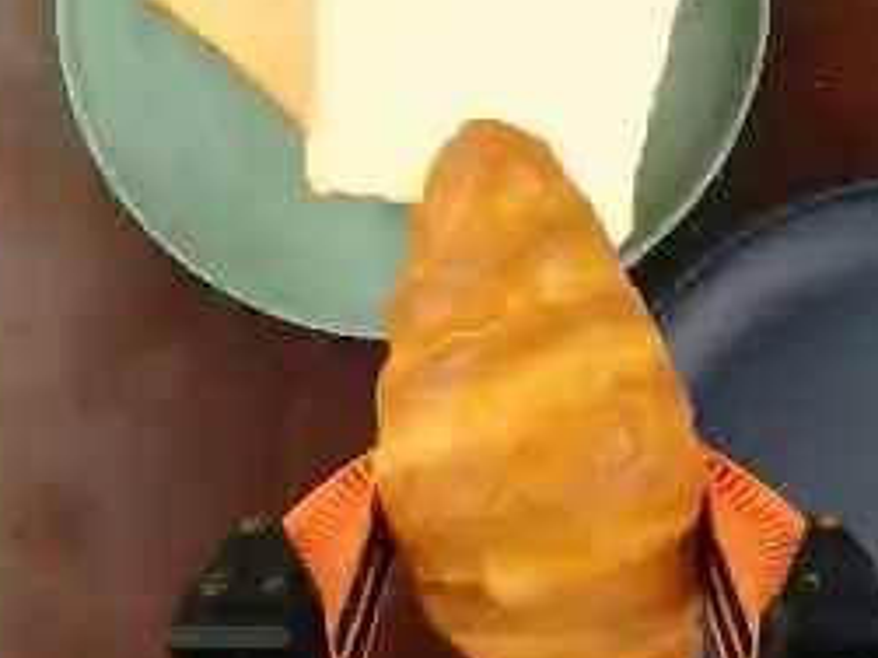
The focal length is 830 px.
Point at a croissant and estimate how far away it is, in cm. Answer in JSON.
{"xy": [533, 418], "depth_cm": 14.9}
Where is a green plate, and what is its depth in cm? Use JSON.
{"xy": [194, 148], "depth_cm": 30.8}
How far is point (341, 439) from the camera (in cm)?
30.6
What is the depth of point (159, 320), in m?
0.310
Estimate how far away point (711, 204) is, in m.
0.310
